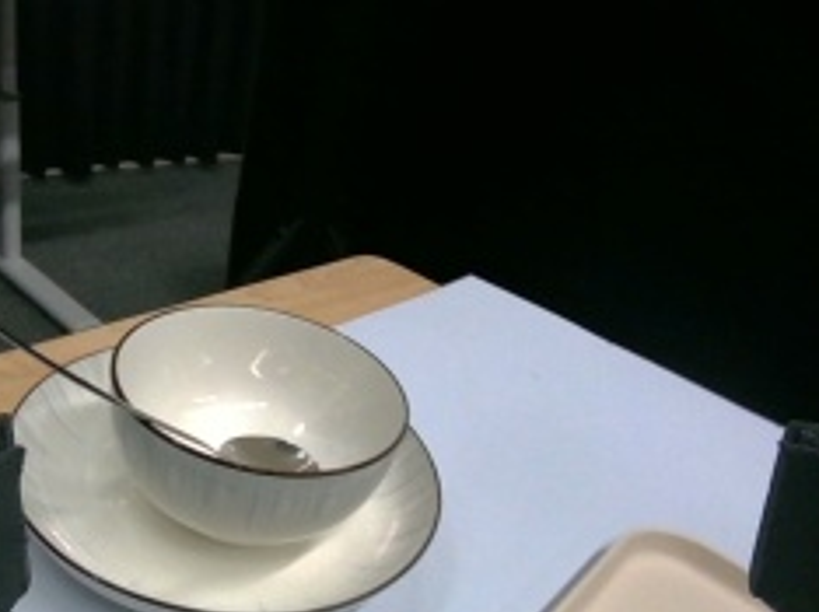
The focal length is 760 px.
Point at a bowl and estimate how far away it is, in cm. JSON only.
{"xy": [239, 372], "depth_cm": 33.3}
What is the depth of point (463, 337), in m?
0.53
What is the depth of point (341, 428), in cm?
32.2
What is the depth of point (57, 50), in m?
2.06
